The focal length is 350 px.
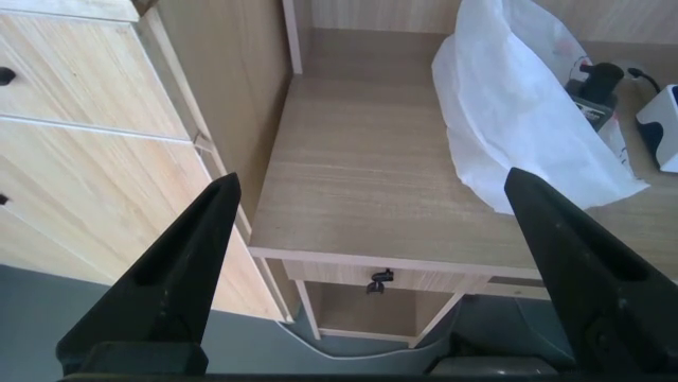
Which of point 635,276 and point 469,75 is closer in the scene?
point 635,276

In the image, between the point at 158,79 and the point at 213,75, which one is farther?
the point at 213,75

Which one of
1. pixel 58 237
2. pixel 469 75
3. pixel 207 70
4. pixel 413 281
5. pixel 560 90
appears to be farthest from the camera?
pixel 58 237

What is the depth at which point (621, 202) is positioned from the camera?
0.445 m

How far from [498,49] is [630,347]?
0.402 metres

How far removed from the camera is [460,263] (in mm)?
397

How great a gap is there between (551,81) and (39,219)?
2.741ft

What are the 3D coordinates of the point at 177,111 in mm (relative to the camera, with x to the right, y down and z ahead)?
(-147, -79, 318)

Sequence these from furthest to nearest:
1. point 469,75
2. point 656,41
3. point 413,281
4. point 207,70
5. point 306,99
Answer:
point 656,41
point 306,99
point 413,281
point 469,75
point 207,70

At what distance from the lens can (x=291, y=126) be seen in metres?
0.511

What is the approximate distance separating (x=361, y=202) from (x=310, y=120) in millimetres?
160

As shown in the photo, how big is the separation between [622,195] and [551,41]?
9.98 inches

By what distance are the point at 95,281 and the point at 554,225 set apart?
4.274ft

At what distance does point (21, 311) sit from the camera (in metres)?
1.109

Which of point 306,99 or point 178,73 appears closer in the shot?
point 178,73

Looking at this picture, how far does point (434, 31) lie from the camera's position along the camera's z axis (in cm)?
63.8

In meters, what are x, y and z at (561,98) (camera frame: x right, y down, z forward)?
(0.242, -0.108, 0.375)

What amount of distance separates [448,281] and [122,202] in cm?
47.5

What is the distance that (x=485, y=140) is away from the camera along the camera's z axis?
41.5 centimetres

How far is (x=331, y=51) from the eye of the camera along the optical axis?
616 millimetres

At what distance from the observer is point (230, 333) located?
3.306ft

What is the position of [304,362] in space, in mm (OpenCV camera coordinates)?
(-94, 455, 965)

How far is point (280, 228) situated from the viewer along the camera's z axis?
41.9 cm
